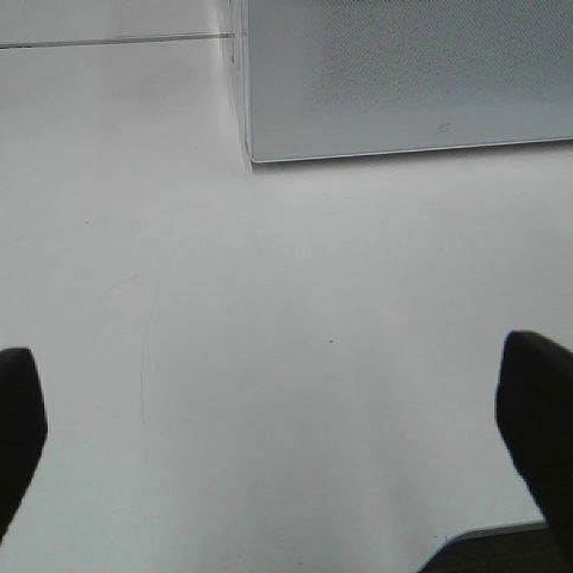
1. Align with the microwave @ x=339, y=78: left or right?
Looks like right.
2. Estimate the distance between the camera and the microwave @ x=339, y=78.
Estimated at 488 millimetres.
